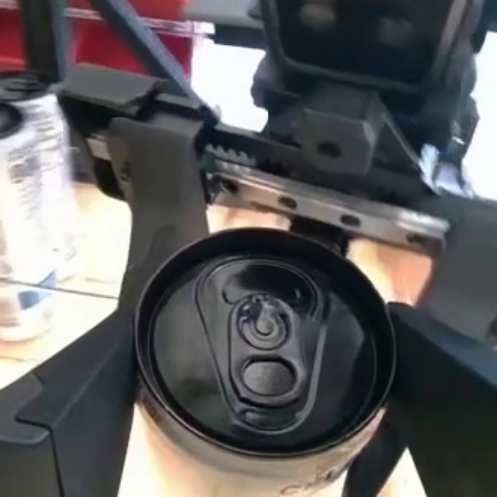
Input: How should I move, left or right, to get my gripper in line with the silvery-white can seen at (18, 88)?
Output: left
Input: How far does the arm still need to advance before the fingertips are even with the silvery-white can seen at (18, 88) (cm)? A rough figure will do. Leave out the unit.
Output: 24
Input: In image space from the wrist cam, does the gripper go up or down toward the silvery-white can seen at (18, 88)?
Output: up
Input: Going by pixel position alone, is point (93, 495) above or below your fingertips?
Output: below
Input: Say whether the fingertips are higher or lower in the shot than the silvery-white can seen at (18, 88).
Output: lower
